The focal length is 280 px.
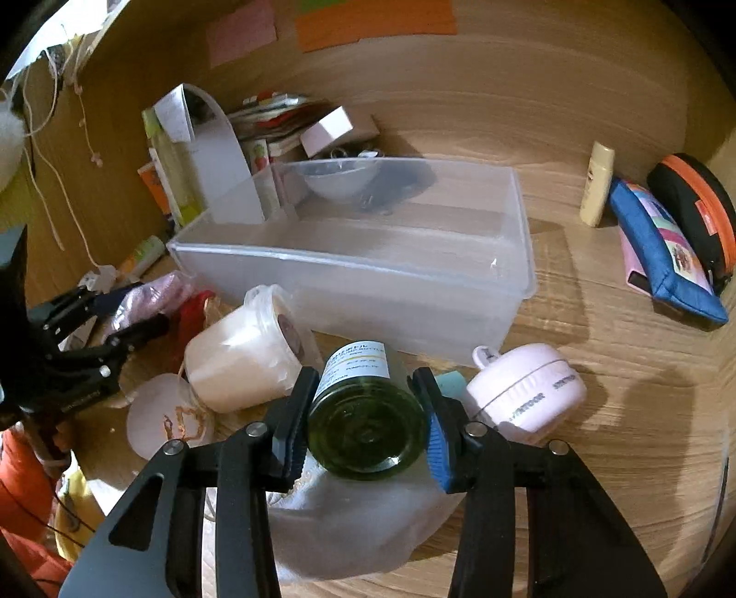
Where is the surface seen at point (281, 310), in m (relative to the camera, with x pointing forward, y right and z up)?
(0.142, -0.042, -0.002)

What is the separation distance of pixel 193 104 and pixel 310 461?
0.367 metres

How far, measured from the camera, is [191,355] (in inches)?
5.32

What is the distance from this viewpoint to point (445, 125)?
287mm

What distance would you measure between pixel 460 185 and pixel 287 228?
7.74 inches

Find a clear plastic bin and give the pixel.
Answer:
(350, 276)

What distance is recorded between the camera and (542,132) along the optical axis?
23.8cm

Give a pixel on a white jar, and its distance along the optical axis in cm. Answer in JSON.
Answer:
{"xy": [239, 359], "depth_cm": 12.6}

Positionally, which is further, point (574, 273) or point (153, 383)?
point (574, 273)

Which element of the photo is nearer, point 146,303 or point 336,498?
point 336,498

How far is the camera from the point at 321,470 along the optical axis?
0.311 feet

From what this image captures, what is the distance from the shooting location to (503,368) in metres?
0.098

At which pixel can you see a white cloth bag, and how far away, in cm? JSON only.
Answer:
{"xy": [359, 529], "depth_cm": 7.4}

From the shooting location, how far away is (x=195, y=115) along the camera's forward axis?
24.6 cm

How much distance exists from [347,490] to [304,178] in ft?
0.960

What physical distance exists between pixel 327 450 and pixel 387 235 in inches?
8.97

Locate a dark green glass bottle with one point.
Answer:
(368,414)

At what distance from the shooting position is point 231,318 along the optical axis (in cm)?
14.0

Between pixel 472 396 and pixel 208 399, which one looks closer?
pixel 472 396

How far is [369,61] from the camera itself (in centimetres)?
25.4

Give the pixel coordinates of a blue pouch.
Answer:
(663, 258)

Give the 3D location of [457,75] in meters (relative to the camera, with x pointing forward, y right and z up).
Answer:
(0.233, 0.109, 0.265)
